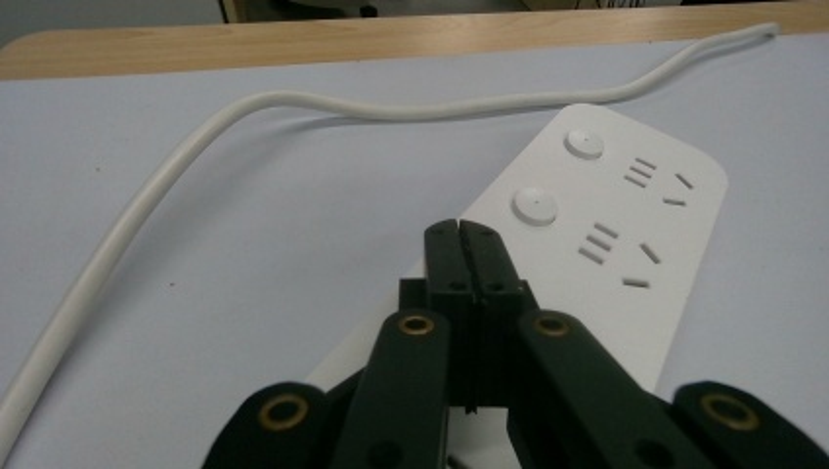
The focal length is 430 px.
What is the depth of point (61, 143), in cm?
18.0
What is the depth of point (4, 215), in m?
0.155
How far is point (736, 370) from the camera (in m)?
0.142
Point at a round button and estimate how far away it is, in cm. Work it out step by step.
Pixel: (534, 206)
Endpoints: (513, 207), (556, 207)
Size in the image = 556 - 513 = 43 px
Real size ~ 1.4 cm
Depth = focal length * real size / size in the image = 430 * 1.4 / 43 = 14.0 cm
